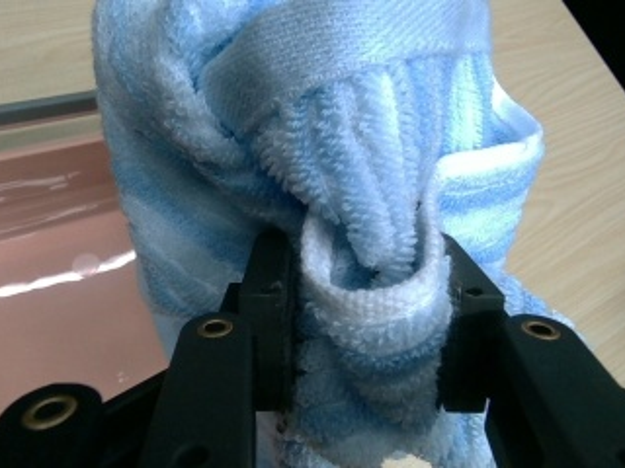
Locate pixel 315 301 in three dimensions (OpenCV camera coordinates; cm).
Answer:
(0.1, 1.3, 8.1)

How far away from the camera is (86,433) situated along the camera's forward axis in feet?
0.18

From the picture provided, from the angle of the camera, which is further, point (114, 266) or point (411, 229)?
point (114, 266)

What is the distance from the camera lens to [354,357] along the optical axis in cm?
8.0

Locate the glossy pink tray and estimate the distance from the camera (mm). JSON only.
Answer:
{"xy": [18, 264], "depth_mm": 261}

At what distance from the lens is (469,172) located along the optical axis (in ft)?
0.32

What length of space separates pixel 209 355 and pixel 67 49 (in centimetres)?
34.6

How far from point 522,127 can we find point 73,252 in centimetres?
26.7

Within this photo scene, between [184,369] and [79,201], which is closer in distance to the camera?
[184,369]

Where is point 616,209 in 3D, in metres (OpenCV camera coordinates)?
(0.321, -0.026, 0.443)

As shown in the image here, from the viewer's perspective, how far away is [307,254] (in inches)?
3.35

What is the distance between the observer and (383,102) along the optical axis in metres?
0.08

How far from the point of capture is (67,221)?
0.28 meters

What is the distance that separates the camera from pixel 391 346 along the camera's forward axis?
7.7cm

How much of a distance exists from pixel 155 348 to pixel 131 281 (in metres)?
0.05

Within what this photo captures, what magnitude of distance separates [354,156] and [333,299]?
0.089ft

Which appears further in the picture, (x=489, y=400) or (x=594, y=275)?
(x=594, y=275)

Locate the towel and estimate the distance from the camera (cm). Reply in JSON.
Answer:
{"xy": [370, 283], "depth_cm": 8.5}

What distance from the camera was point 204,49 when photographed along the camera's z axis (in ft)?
0.30
